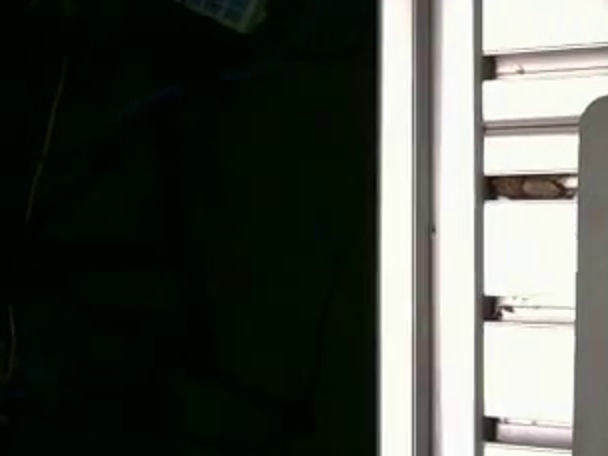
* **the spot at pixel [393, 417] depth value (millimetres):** 247
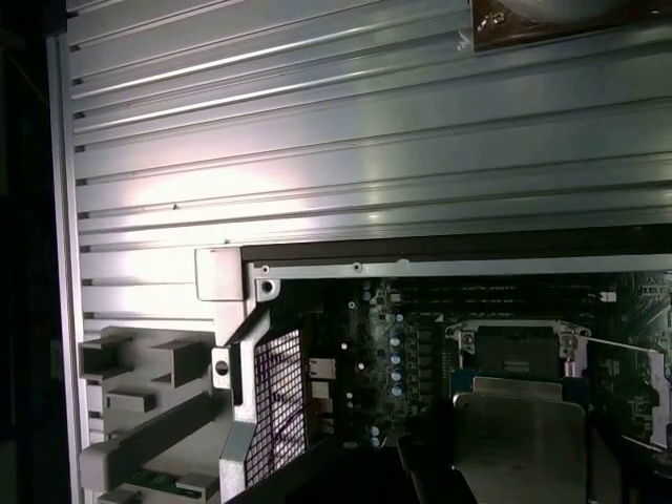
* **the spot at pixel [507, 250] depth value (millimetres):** 175
